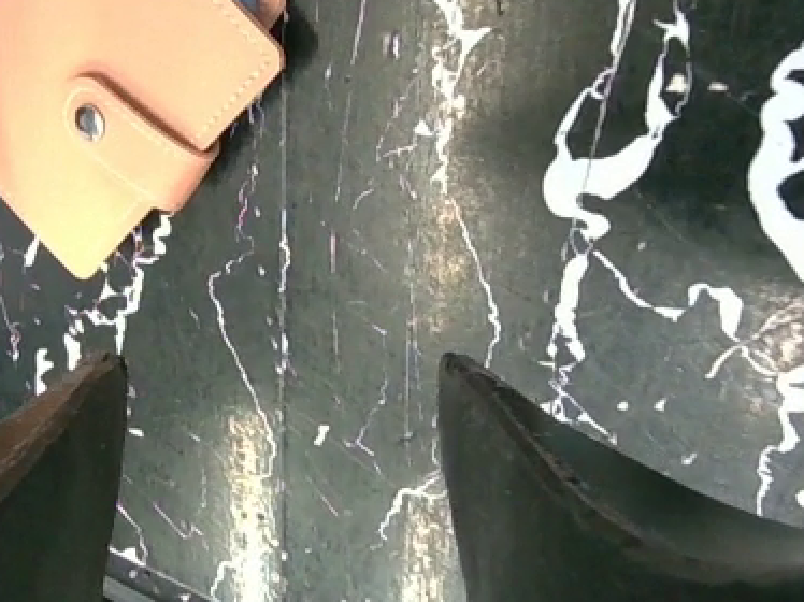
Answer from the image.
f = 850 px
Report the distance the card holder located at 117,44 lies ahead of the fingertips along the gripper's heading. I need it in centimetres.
It's 9.7 centimetres.
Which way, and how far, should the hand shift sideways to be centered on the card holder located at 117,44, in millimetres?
Probably 42 millimetres to the left.
